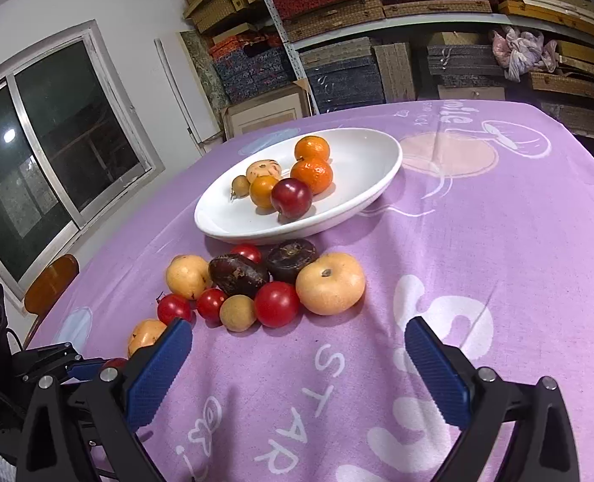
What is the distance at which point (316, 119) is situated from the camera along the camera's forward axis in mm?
636

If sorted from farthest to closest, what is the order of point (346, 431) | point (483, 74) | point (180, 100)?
point (180, 100) → point (483, 74) → point (346, 431)

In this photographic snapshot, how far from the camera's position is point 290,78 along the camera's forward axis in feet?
4.363

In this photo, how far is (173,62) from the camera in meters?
1.221

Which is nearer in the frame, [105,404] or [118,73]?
[105,404]

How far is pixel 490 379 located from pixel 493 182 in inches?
9.57

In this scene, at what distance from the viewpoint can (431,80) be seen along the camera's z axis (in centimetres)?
102.2

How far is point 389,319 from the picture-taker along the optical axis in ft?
0.489

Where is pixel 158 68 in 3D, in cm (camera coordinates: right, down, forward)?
(-85.4, -107.1, 116.5)

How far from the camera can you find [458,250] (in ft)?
0.560

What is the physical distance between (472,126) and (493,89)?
0.918m

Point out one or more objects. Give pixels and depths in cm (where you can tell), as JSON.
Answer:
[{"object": "purple printed cloth", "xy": [492, 244], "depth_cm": 16.1}, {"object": "window", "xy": [48, 147]}, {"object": "plate", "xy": [369, 155], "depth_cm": 30.9}]

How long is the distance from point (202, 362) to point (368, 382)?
4.80 inches

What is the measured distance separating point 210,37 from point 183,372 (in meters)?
2.016

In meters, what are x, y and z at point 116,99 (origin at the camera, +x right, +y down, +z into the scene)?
(-1.060, -0.836, 1.079)

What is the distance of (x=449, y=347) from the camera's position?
0.247 feet

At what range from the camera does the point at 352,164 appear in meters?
0.320
